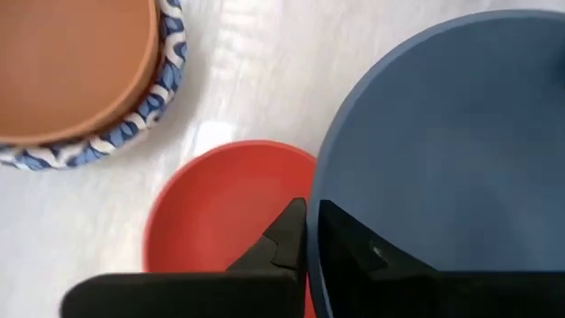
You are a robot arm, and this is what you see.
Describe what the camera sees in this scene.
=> Several round dishes sit over a pale surface: a brown one stacked in a blue-and-white patterned one, a red one, and a large blue-grey one on the right. The black gripper fingers reach in from the bottom of the view, at the rim of the blue-grey dish.
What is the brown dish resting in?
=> The brown dish is resting in a white dish with a blue pattern.
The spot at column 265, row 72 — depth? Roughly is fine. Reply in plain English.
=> 0.27 m from the camera.
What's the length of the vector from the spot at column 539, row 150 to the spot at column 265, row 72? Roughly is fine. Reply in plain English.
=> It's about 0.21 m.
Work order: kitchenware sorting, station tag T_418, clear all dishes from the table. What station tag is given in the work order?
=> T_418
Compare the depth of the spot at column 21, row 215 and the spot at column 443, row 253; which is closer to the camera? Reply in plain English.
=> The closer one is the spot at column 443, row 253.
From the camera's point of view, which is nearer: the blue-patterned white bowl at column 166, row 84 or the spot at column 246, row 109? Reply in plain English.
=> That's the blue-patterned white bowl at column 166, row 84.
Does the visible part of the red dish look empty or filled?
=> The visible part of the red dish looks empty.
